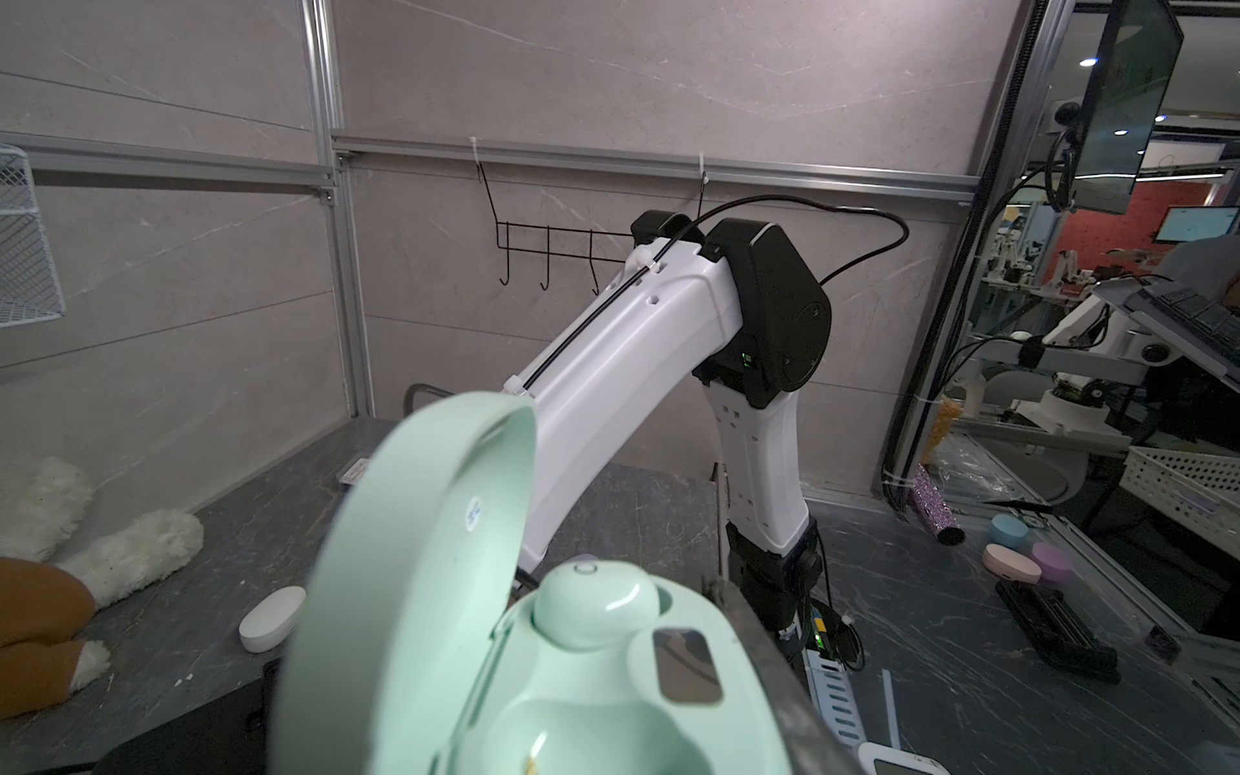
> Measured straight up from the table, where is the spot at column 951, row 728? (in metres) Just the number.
0.000
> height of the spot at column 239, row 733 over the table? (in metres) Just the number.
0.233
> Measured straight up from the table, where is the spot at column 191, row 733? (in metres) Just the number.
0.234
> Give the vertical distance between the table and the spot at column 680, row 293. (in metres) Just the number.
0.382
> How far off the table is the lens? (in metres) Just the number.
0.423
